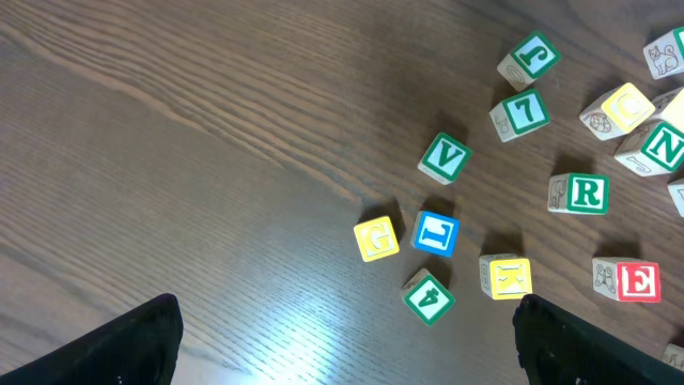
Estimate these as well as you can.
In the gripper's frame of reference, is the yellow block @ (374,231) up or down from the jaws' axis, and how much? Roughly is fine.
77 mm down.
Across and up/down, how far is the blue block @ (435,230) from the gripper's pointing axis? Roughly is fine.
72 mm right, 74 mm down.
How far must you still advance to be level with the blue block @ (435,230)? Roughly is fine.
160 mm.
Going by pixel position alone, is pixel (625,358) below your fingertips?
Yes.
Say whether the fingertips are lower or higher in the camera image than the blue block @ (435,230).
Lower.
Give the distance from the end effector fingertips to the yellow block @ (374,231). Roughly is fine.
182 mm.
